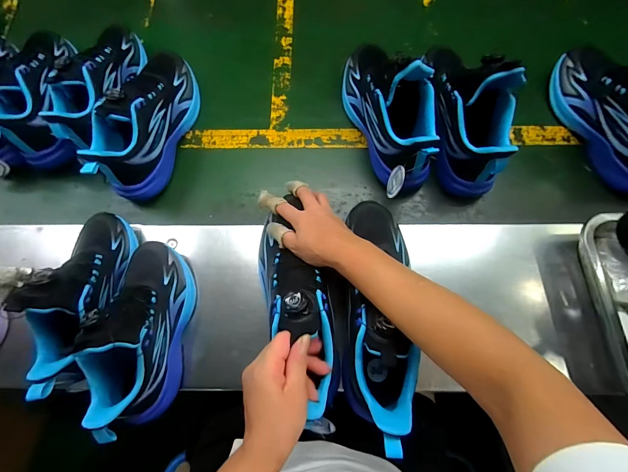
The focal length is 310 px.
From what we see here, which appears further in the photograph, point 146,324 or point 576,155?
point 576,155

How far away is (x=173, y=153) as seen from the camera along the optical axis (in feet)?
1.797

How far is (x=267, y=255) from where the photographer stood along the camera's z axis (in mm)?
429

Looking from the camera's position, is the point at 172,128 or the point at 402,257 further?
the point at 172,128

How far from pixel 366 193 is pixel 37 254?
54.1 cm

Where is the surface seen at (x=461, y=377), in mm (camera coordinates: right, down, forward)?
(129, 124, 274)

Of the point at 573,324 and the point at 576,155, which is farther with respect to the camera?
the point at 576,155

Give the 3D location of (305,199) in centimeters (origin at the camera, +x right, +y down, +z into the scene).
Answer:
(-1.2, -4.9, 42.6)

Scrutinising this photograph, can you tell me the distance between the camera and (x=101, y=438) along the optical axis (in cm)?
32.6

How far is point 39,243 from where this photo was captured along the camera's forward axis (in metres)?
0.501

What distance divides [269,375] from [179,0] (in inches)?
47.46

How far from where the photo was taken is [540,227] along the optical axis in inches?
18.92

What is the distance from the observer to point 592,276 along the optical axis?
0.453 meters

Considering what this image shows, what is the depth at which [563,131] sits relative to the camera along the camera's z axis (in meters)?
0.577

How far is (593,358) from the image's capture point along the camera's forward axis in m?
0.455

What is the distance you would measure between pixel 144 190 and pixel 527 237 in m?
0.613

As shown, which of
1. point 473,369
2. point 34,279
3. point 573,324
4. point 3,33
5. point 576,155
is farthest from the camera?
point 3,33

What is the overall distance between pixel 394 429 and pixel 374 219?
24.6cm

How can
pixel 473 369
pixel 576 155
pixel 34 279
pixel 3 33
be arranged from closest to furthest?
pixel 473 369 → pixel 34 279 → pixel 576 155 → pixel 3 33

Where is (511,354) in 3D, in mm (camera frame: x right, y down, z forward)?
(153, 92, 243)

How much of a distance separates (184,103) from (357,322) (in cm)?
47.9

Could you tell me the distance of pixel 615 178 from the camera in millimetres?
520

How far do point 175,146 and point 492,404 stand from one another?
1.875ft
